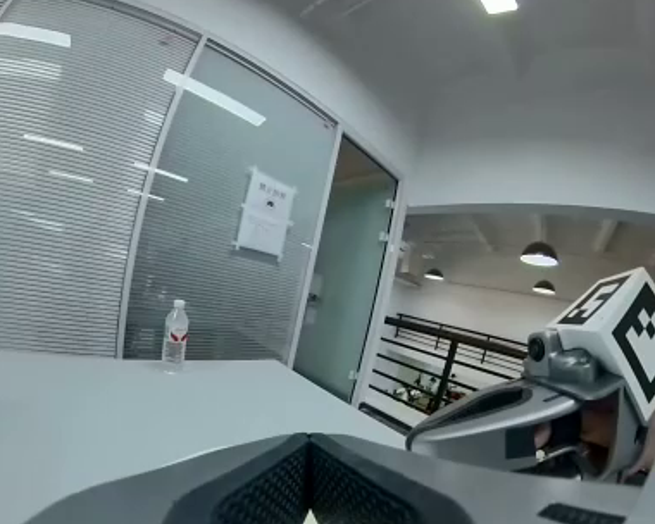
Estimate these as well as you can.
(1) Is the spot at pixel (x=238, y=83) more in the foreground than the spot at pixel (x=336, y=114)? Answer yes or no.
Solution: yes
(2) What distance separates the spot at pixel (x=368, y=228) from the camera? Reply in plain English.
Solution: Estimated at 2.25 metres.
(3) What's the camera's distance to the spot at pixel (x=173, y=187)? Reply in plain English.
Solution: Approximately 1.14 metres.
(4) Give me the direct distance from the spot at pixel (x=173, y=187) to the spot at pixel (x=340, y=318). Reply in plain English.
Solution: Roughly 1.52 metres.
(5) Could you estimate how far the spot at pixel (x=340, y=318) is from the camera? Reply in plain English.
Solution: It's about 2.09 metres away.
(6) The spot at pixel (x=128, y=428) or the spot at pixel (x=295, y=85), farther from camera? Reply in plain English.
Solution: The spot at pixel (x=295, y=85) is the farther one.
